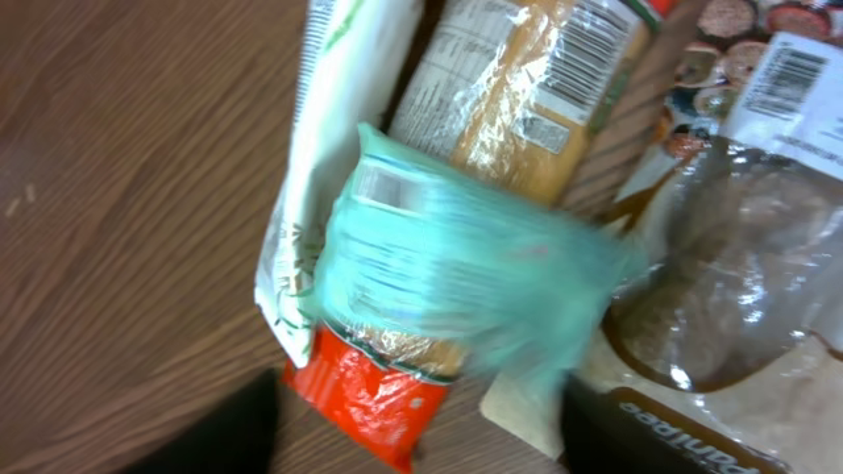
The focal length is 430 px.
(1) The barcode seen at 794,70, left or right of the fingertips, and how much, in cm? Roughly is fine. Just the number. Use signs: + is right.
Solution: 14
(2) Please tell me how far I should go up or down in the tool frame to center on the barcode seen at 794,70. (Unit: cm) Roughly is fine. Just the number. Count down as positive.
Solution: -6
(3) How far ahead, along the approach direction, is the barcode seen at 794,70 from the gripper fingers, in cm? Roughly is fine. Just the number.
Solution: 9
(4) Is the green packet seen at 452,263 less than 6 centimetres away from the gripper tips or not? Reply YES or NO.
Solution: NO.
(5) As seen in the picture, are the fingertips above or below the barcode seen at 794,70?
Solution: Below.
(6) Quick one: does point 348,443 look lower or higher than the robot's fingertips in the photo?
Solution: Lower.
